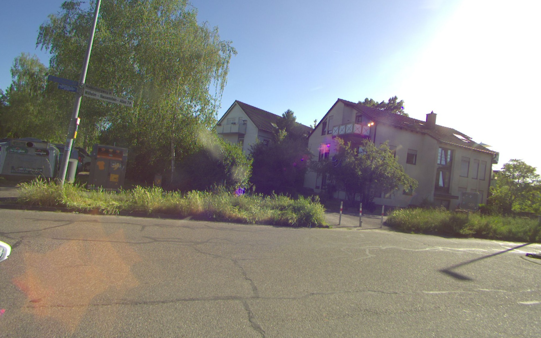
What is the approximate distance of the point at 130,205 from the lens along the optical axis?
8428mm

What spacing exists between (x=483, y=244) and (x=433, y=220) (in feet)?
7.51

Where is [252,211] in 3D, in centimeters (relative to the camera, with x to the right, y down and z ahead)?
(-69, 124, 1010)

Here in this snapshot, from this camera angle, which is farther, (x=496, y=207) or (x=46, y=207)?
(x=496, y=207)

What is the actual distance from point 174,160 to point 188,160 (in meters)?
0.68

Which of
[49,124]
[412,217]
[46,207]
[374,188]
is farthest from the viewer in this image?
[49,124]

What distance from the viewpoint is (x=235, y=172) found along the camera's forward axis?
13.8 m

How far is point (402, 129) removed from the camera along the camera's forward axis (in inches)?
988

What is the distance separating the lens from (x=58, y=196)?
7.62 metres

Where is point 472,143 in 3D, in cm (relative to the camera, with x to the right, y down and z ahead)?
(2070, -327, 2869)

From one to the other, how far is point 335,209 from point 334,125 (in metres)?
12.8

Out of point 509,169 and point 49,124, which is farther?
point 49,124

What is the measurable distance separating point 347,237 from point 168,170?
1034cm

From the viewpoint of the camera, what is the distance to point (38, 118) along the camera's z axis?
123 ft

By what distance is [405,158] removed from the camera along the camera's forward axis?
83.2ft

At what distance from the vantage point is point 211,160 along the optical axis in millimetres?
13527

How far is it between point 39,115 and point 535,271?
1957 inches

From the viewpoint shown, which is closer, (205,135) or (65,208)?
(65,208)

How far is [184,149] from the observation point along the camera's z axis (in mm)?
15282

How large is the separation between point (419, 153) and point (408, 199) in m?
4.24

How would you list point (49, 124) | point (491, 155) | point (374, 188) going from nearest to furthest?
1. point (374, 188)
2. point (491, 155)
3. point (49, 124)

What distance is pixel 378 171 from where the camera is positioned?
1909cm

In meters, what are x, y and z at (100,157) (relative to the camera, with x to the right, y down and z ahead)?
(-6.61, -0.70, 10.73)
